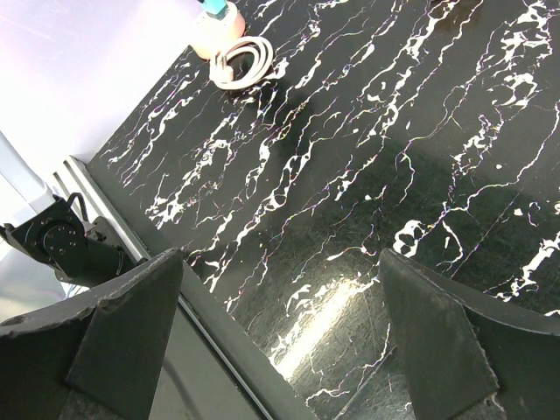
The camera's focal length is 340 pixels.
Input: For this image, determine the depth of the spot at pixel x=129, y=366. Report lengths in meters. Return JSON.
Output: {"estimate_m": 0.099}
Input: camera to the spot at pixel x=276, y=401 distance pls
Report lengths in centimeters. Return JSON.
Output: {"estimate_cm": 33.0}
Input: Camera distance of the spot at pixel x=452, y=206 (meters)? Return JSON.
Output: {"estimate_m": 0.327}
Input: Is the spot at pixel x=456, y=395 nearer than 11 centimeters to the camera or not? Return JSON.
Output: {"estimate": true}
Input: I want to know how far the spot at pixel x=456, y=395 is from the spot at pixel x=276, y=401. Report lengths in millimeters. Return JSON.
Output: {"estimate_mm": 286}
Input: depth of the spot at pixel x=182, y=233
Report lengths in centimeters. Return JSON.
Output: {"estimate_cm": 46.1}
